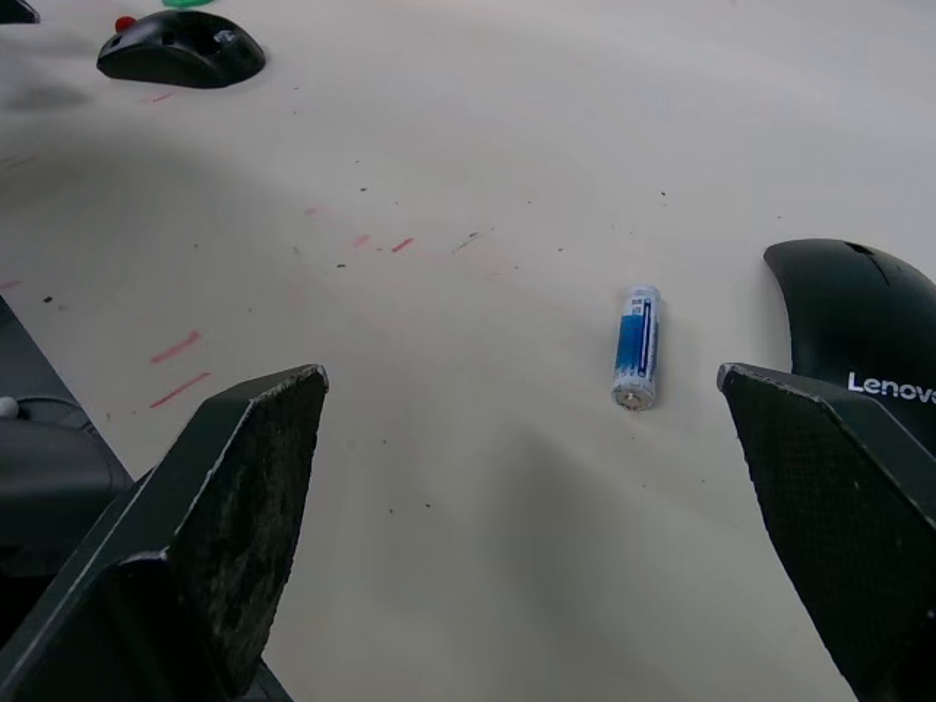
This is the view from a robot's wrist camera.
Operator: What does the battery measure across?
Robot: 1.3 cm.
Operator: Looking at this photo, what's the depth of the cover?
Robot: 17.9 cm.
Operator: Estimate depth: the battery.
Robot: 18.6 cm.
